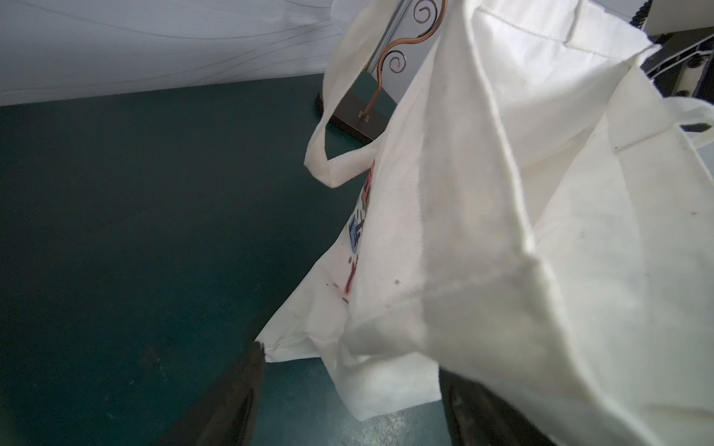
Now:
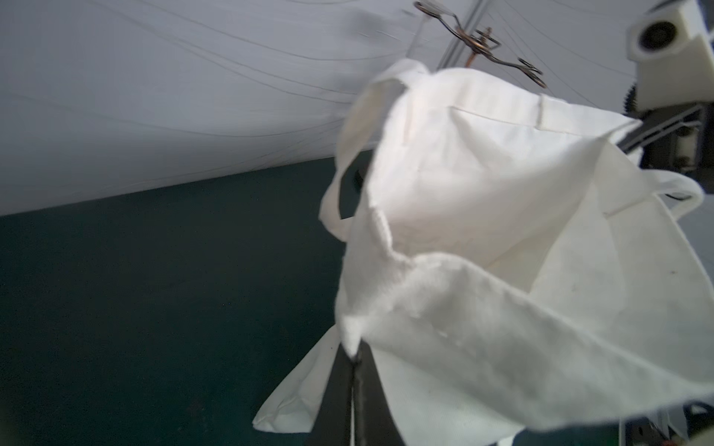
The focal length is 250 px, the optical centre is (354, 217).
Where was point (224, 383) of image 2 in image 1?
[181, 330]
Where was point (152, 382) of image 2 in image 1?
[86, 339]
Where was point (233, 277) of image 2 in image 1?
[177, 216]
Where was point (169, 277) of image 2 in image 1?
[87, 217]
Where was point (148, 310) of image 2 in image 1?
[63, 258]
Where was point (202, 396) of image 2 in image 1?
[156, 346]
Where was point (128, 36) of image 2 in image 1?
out of view
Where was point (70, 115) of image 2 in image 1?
out of view
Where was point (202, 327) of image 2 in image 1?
[143, 274]
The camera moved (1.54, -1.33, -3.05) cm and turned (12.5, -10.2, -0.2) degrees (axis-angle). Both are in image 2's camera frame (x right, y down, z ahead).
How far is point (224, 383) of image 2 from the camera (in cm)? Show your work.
Same point in image 1: (181, 330)
Lens distortion: small, but non-square pixels can throw off triangulation
Depth by eye ≈ 27.0 cm
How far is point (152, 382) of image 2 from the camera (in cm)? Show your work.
Same point in image 1: (86, 339)
Lens distortion: small, but non-square pixels can throw off triangulation
Depth by eye ≈ 24.9 cm
